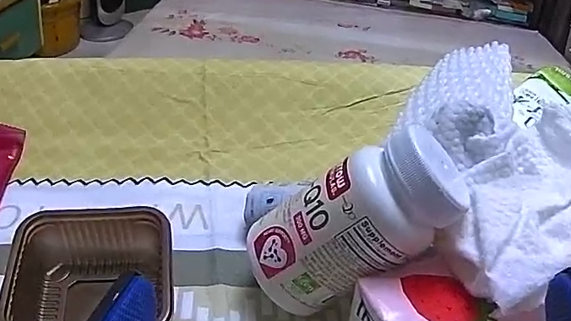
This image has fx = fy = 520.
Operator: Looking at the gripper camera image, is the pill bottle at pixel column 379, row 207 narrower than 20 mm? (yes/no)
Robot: no
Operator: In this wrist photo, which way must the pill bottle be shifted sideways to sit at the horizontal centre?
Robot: left
